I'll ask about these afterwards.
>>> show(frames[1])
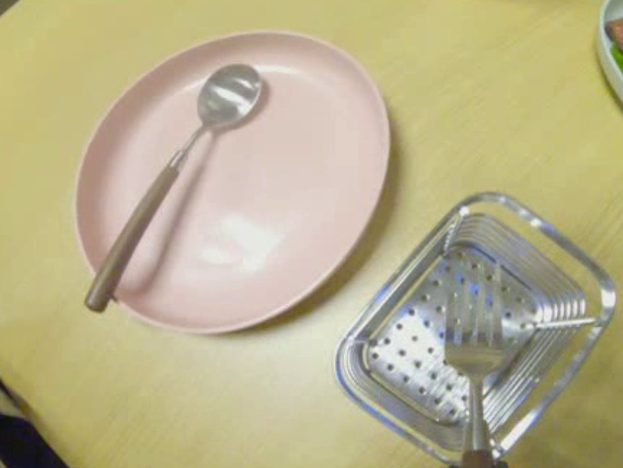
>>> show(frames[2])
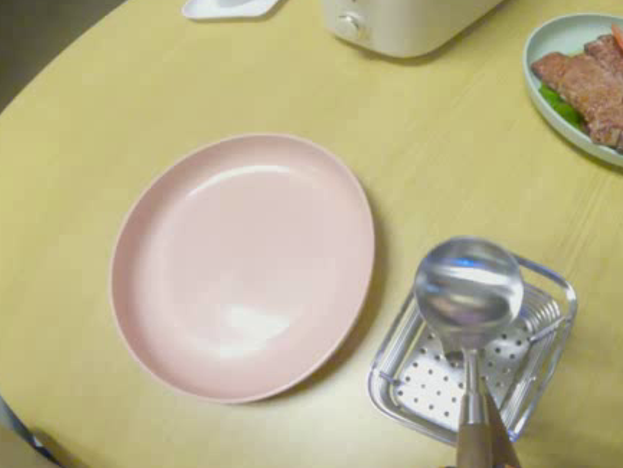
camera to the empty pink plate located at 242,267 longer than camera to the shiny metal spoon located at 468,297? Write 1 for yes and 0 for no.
1
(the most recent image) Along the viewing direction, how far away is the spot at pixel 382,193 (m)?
~0.355 metres
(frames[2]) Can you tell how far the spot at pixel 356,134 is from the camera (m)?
~0.387 metres
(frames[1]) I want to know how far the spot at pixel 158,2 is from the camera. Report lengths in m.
~0.394 metres
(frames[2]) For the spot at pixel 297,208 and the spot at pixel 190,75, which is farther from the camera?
the spot at pixel 190,75
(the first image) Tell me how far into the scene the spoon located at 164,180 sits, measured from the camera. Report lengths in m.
~0.289 metres
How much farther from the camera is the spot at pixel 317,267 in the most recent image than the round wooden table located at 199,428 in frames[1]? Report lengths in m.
0.056 metres
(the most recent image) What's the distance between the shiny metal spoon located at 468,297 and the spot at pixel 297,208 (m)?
~0.201 metres
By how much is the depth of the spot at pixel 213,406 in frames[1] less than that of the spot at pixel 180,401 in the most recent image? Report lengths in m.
0.054 metres
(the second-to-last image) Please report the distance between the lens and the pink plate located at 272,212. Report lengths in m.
~0.293 metres
